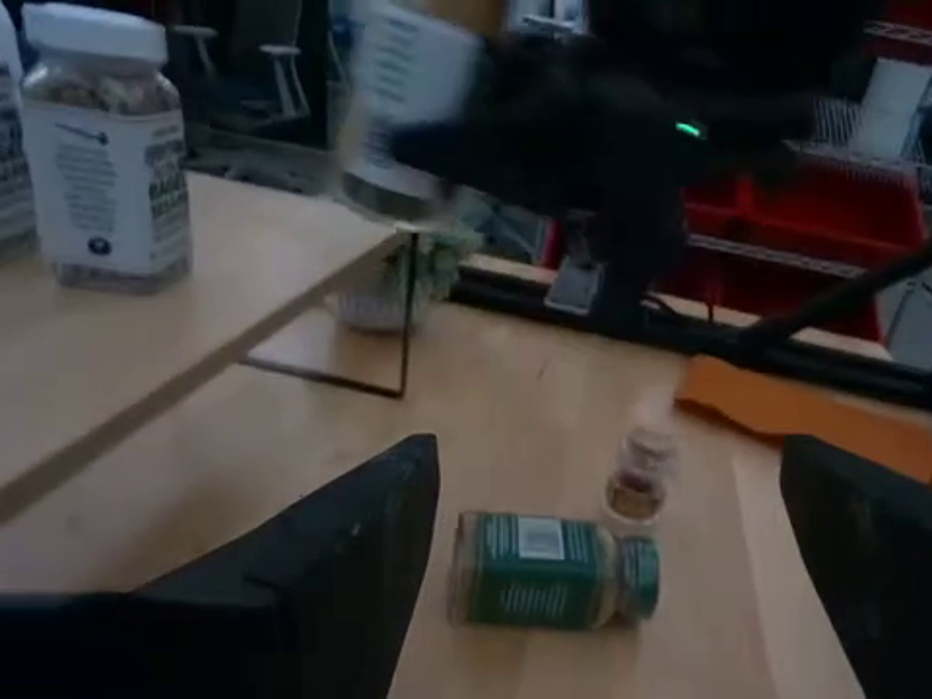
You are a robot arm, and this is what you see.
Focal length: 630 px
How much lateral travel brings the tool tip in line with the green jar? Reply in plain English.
Roughly 1.4 cm to the left for the green jar.

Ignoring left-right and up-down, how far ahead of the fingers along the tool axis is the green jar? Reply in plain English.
16.0 cm forward.

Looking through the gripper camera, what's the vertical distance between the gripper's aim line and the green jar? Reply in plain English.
15.3 cm down in the tool frame.

